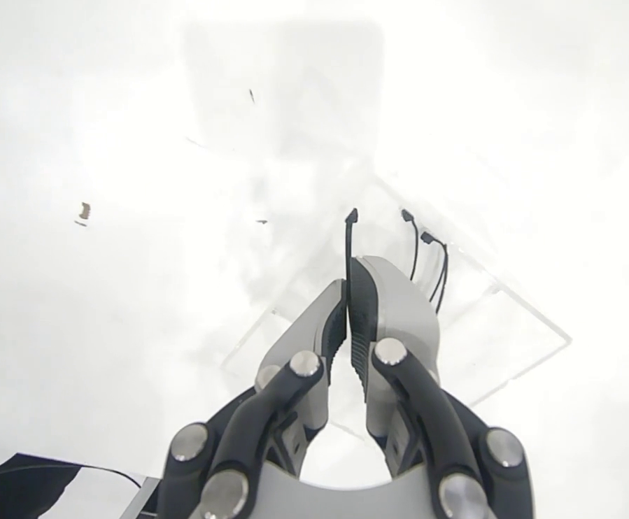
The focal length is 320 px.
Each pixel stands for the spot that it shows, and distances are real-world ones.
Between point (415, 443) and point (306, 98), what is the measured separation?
11.5 cm

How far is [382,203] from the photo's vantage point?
0.131 m

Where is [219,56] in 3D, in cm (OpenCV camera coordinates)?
(-3.1, -6.9, 11.6)

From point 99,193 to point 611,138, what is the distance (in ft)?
0.675

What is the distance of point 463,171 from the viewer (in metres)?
0.121

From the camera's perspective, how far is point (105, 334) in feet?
0.597

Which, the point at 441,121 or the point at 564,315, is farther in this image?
the point at 564,315

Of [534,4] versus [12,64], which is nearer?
[534,4]

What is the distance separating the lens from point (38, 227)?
15.5 cm

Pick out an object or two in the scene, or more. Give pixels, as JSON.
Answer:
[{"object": "zip tie", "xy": [349, 247]}]

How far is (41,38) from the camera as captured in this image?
12.1 centimetres

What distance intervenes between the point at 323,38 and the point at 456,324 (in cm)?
13.6

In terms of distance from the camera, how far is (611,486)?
20.0 cm

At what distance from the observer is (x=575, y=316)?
0.469ft

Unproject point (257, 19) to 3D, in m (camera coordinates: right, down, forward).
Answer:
(-0.018, -0.078, 0.109)

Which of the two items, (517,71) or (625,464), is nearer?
(517,71)

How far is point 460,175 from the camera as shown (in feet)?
0.399

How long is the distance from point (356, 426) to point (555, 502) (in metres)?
0.182
